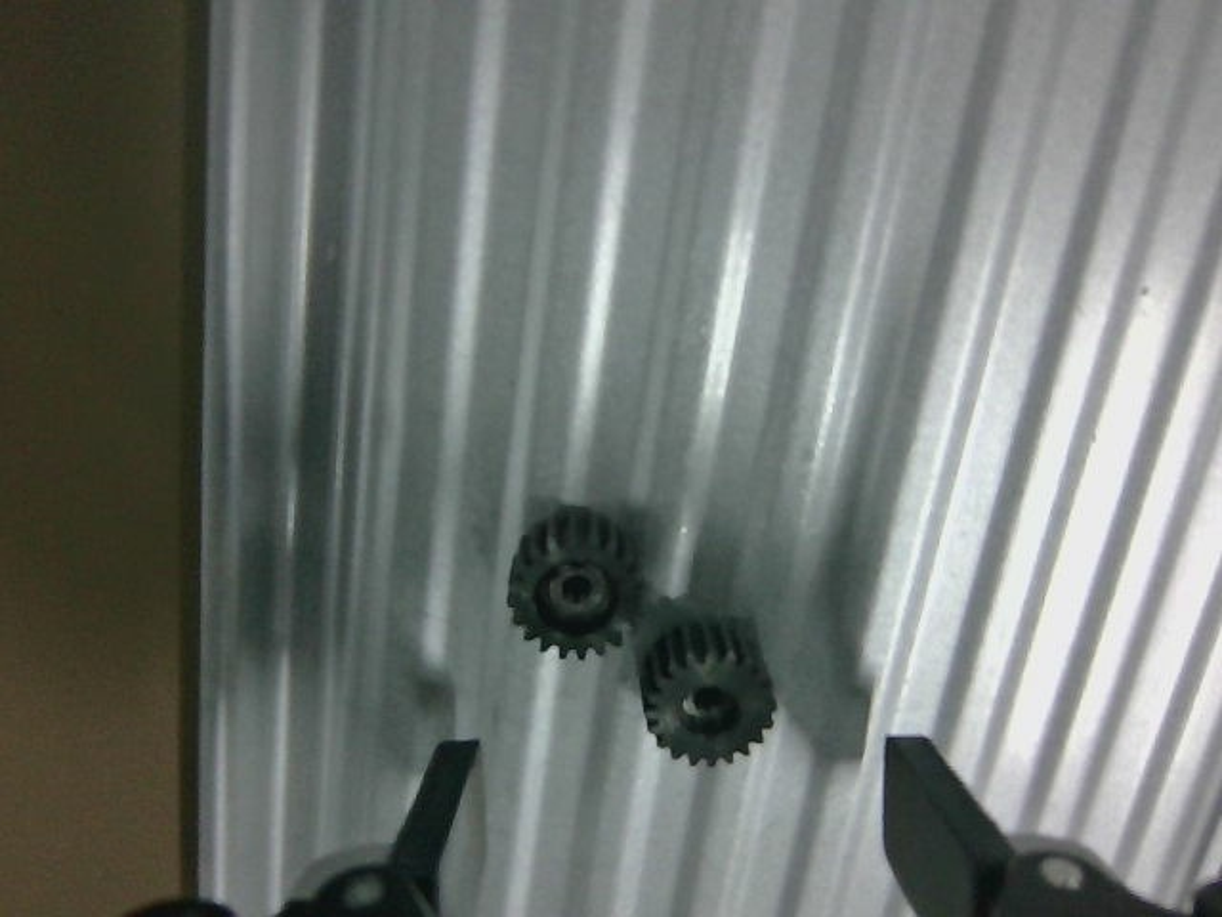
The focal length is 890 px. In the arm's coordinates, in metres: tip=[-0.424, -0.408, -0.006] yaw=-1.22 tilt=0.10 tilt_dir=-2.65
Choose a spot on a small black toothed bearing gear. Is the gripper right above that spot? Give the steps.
Small black toothed bearing gear: pixel (575, 577)
Where the gripper would land: (680, 778)
Offset right in the image ≈ -0.017 m
Offset up in the image ≈ 0.044 m
Image right, in the arm's axes = (cos(yaw), sin(yaw)) = (cos(-1.22), sin(-1.22)) = (0.344, -0.939)
Image up, in the arm's axes = (-sin(yaw), cos(yaw)) = (0.939, 0.344)
Move = offset right · image right + offset up · image up = -0.017 · (0.344, -0.939) + 0.044 · (0.939, 0.344) = (0.035, 0.031) m
Goal = tip + move = (-0.424, -0.408) + (0.035, 0.031) = (-0.389, -0.377) m
Length of the move = √(0.035² + 0.031²) = 0.047 m
Lined up (within 0.02 m)? 0.047 ≥ 0.02, so no
